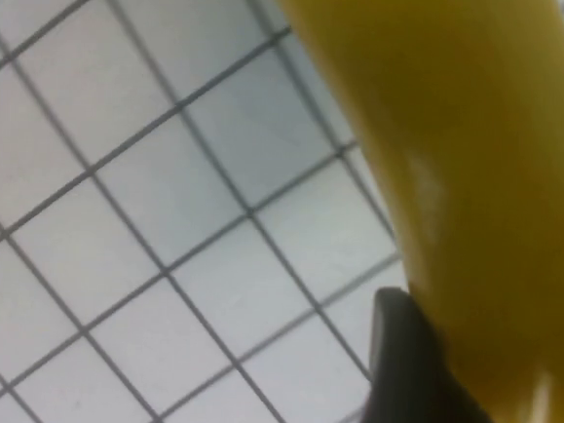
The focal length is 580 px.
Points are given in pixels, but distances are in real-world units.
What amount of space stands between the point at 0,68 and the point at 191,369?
138 millimetres

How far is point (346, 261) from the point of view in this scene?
23.2 cm

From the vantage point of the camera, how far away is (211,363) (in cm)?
24.1

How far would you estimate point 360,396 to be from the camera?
0.242 metres

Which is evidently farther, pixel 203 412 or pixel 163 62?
pixel 203 412

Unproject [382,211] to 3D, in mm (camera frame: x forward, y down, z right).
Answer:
(228, 0, 39)

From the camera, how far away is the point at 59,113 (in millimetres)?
223

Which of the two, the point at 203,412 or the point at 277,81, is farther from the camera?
the point at 203,412

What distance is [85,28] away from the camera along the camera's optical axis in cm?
21.8

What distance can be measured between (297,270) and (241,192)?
39 millimetres

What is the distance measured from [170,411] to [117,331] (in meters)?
0.041

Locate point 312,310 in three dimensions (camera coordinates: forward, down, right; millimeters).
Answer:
(236, 40, 12)

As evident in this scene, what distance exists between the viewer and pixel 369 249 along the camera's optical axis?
23.0cm

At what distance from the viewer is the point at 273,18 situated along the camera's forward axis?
0.215 metres

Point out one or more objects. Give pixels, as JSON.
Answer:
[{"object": "banana", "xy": [469, 156]}]

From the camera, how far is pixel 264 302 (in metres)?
0.236

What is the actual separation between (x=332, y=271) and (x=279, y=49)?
8.8cm
